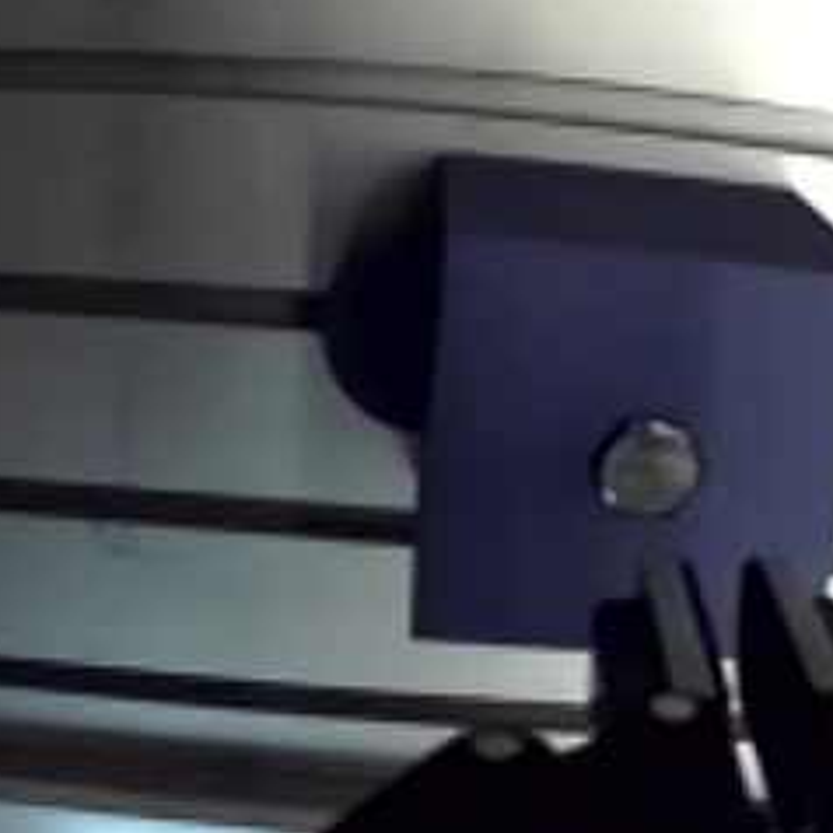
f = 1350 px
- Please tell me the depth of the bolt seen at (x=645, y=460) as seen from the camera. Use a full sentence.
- From the viewpoint of this photo, the bolt seen at (x=645, y=460) is 22.4cm away.
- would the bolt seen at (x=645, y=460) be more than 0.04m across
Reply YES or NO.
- NO
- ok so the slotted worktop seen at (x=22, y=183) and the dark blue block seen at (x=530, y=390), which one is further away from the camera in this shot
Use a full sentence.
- Of the slotted worktop seen at (x=22, y=183) and the dark blue block seen at (x=530, y=390), the one sitting further away is the slotted worktop.
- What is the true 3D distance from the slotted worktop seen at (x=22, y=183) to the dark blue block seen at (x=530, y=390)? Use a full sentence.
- The slotted worktop seen at (x=22, y=183) and the dark blue block seen at (x=530, y=390) are 12.8cm apart.
